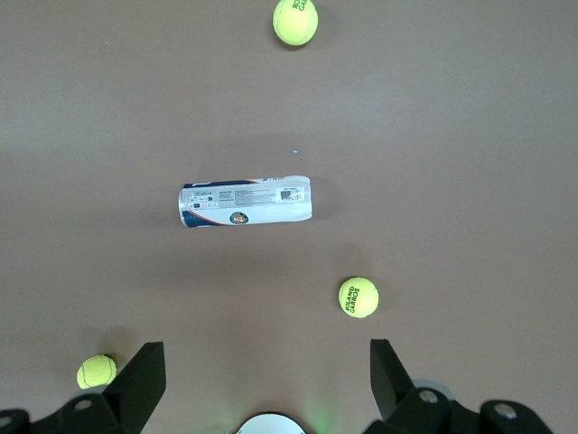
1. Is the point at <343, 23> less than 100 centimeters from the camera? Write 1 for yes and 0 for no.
1
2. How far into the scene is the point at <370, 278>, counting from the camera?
about 63.9 centimeters
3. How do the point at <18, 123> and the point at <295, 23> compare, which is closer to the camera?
the point at <295, 23>
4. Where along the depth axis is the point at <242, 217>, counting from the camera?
about 55.9 centimeters
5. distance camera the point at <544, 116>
about 57.0 centimeters
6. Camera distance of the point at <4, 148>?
about 62.5 centimeters
